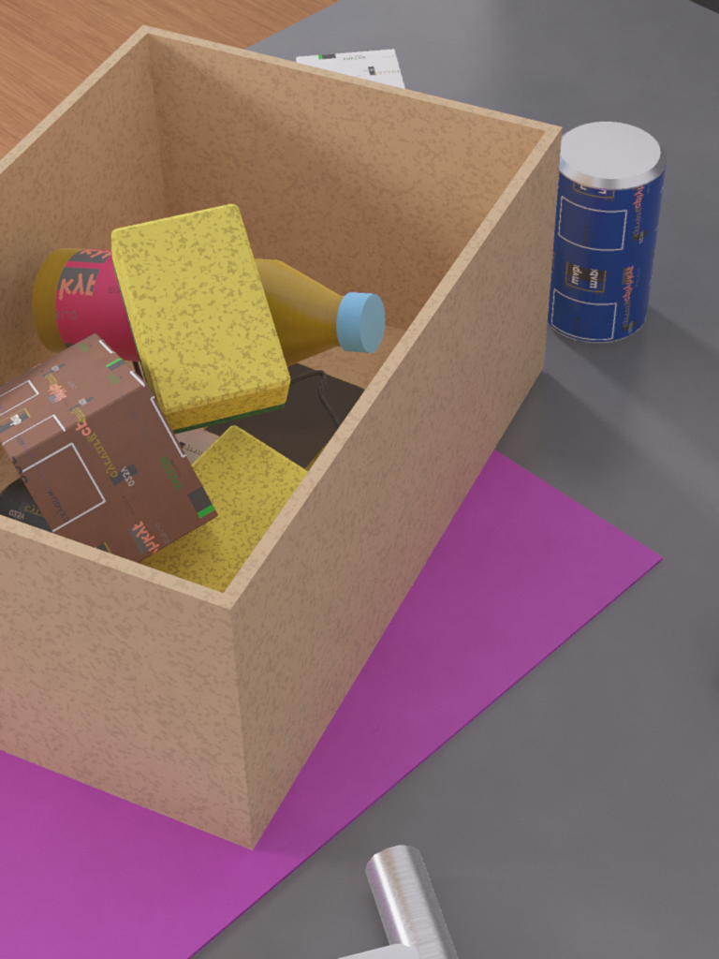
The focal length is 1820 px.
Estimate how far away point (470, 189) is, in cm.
102.4
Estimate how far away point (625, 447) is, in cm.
104.9
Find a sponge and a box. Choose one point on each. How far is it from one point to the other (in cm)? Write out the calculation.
Sponge: at (200, 317), depth ≈ 87.0 cm
Box: at (100, 453), depth ≈ 80.6 cm
Gap in the image plane ≈ 7.7 cm
Depth gap = 87.0 - 80.6 = 6.4 cm
Total distance = √(gap in the image plane² + depth gap²) = √(7.7² + 6.4²) = 10.0 cm
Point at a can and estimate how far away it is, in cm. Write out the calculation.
Position in the image: (605, 231)
Edge pixels: (598, 343), (616, 122)
Size in the image = √((616 - 598)² + (343 - 122)²) = 222 px
Real size ≈ 13.3 cm
Distance = focal length × real size / size in the image = 1820 × 13.3 / 222 = 109.0 cm
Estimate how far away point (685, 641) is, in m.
0.944
